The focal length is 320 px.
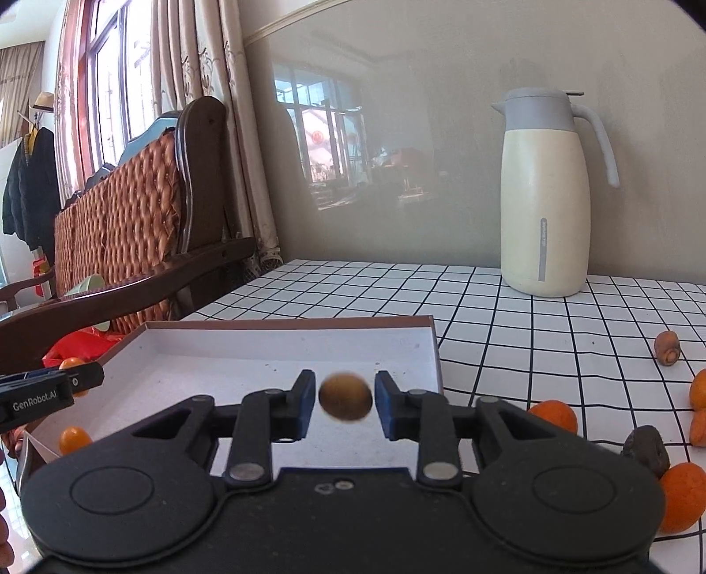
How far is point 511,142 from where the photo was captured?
0.34 m

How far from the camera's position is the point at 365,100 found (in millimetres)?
528

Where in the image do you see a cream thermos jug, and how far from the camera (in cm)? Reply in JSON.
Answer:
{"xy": [547, 194], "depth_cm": 32.8}

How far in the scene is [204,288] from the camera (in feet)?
2.00

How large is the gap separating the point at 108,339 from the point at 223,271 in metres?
0.35

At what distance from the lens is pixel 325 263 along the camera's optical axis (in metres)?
0.65

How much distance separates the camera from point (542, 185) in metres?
0.33

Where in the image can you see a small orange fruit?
(75, 439)

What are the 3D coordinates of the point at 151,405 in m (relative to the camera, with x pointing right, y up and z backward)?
(-0.190, -0.103, -0.271)

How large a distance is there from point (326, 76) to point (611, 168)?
1.729ft

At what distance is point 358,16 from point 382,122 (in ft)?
0.77

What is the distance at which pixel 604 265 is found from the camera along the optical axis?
0.42m

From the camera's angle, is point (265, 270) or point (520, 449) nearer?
point (520, 449)

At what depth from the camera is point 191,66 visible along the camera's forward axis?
58.4cm

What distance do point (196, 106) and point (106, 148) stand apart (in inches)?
58.83

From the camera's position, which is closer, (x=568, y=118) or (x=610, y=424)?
(x=610, y=424)

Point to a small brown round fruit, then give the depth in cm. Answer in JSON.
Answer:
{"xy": [345, 398], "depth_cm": 12.5}

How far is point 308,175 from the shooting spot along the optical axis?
0.65 m

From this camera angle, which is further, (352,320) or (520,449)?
(352,320)

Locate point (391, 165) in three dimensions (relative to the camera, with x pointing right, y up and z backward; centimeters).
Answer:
(8.3, 24.2, -55.8)

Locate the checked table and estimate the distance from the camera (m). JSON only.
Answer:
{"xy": [508, 309], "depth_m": 0.365}
